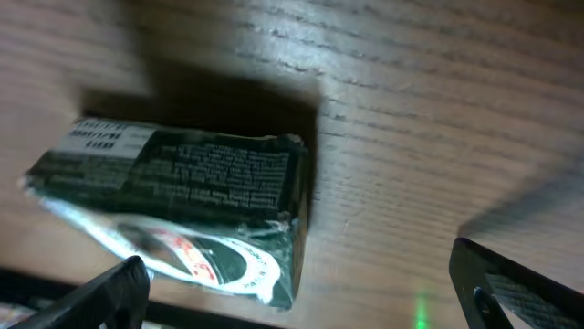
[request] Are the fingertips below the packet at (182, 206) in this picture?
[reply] Yes.
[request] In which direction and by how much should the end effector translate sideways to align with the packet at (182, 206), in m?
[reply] Maybe 0.022 m to the left.
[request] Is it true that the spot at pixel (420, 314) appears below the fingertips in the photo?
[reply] Yes.
